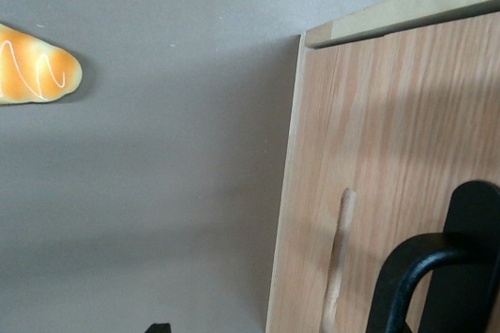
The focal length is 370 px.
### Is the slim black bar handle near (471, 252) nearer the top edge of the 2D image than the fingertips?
Yes.

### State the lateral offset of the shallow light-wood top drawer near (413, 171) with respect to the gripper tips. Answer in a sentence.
To be in line with the shallow light-wood top drawer near (413, 171), the fingertips should slide 6.4 cm to the right.

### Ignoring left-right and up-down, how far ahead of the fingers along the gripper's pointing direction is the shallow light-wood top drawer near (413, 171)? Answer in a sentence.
The along-axis distance from the fingertips to the shallow light-wood top drawer near (413, 171) works out to 1.9 cm.

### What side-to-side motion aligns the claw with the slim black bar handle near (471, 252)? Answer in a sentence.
With respect to the gripper tips, the lateral displacement of the slim black bar handle near (471, 252) is 7.1 cm to the right.

